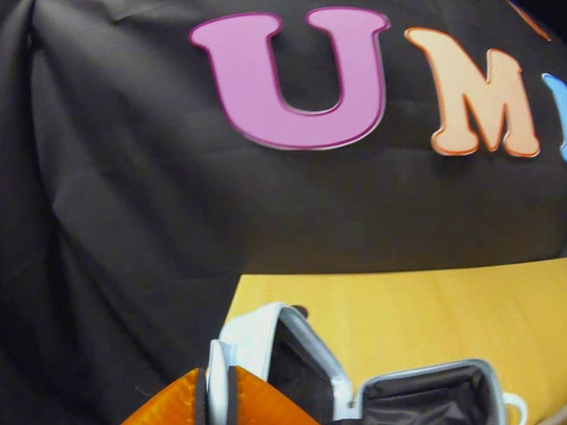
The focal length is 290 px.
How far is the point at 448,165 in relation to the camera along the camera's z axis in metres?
0.475

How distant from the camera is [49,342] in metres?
0.415

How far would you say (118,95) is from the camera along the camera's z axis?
0.431 metres

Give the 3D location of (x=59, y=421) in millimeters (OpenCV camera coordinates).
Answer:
(-547, 613, 353)

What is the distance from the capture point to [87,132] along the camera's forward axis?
456 mm

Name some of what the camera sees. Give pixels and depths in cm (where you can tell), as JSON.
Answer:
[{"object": "pale blue lid handle", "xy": [217, 384]}, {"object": "suitcase", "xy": [363, 393], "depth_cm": 29.8}, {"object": "wooden table", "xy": [452, 322], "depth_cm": 45.4}]

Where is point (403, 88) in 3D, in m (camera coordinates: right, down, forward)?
(0.219, -0.245, 0.418)

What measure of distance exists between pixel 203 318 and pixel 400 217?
554 millimetres

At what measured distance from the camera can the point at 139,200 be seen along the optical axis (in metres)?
0.525

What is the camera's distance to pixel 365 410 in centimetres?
29.2

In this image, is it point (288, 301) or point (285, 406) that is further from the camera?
point (288, 301)

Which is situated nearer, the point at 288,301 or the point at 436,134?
the point at 436,134

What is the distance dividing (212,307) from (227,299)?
0.167 ft

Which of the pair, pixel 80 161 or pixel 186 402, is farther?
pixel 80 161

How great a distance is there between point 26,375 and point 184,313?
0.457 meters

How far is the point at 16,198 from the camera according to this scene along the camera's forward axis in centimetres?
38.0

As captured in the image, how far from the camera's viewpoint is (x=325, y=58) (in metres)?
0.398

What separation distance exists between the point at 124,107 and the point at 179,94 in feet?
0.377
